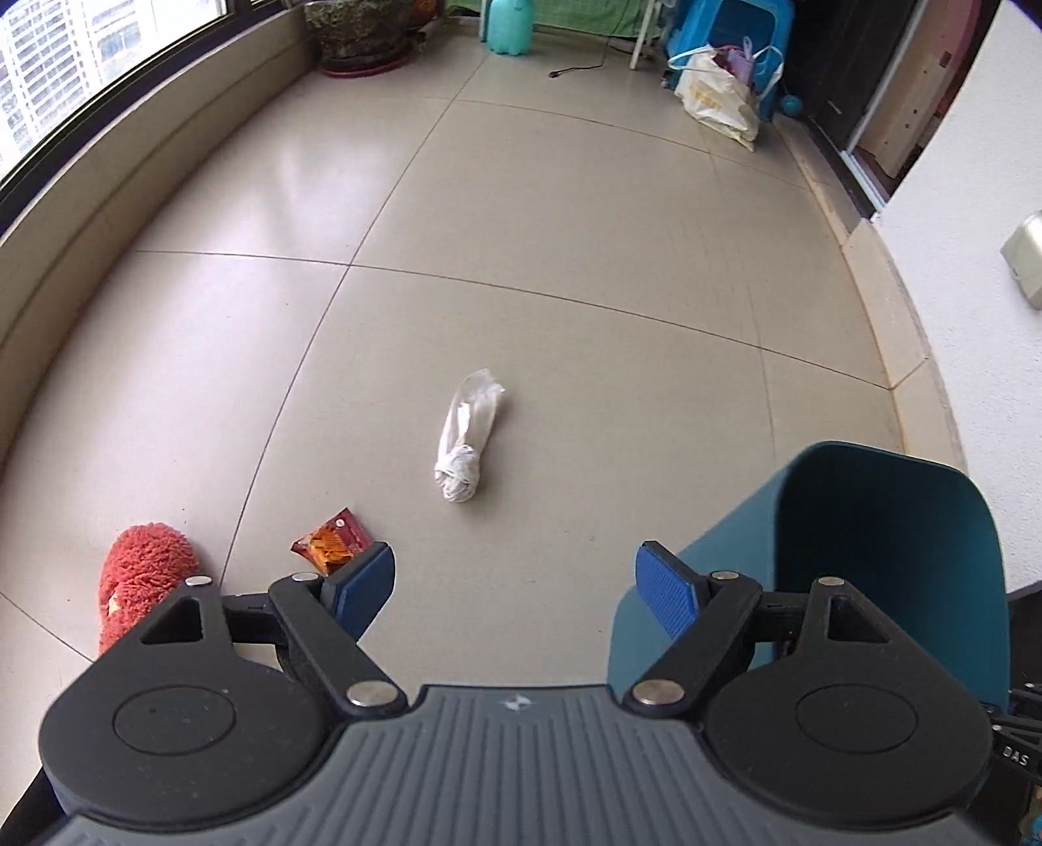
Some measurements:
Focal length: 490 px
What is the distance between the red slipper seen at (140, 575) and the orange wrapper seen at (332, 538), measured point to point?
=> My estimate is 20.2 cm.
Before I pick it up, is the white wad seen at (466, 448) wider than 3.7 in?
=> No
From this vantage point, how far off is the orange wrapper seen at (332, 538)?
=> Approximately 44.0 cm.
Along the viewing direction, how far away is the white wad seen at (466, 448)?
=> Depth: 48.2 cm.
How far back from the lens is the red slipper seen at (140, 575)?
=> 33.7 cm.
